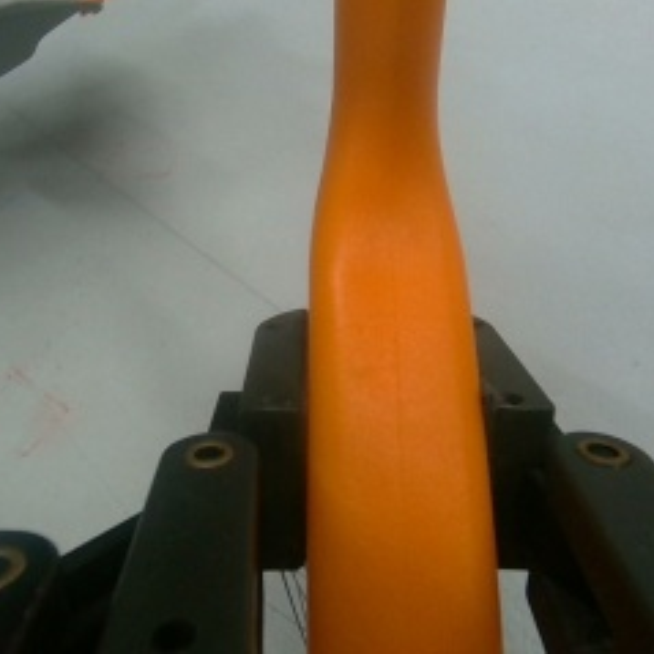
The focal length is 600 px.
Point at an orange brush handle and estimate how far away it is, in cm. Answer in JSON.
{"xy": [403, 584], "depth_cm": 6.8}
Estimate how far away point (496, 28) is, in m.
0.339
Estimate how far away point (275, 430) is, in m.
0.078
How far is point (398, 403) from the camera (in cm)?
7.7
